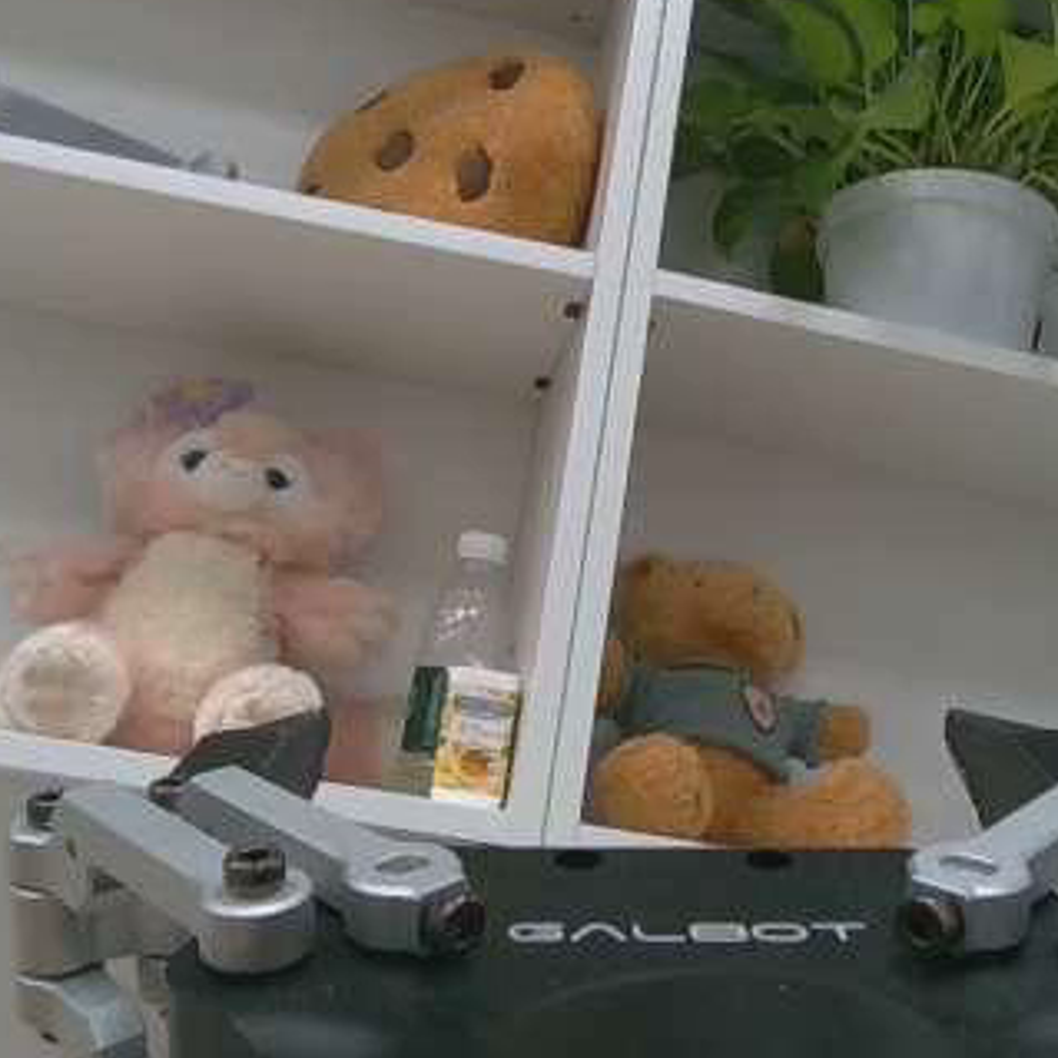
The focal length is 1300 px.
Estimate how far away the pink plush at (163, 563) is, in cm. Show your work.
True span: about 20.6 cm
Edges: (32, 550), (362, 583)
Span in the image = sqrt((362 - 32)^2 + (583 - 550)^2) = 332 px
Distance = focal length * true span / span in the image = 1300 * 20.6 / 332 = 80.7 cm
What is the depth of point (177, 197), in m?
0.780
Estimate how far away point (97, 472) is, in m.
0.951
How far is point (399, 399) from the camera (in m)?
1.013
